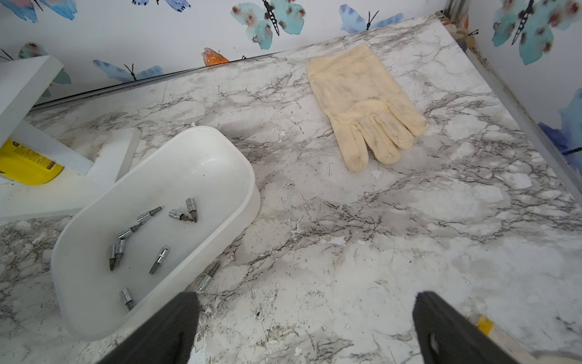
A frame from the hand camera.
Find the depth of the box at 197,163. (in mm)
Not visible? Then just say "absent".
384 mm.
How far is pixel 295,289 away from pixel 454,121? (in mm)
321 mm.
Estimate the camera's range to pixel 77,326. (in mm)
245 mm.
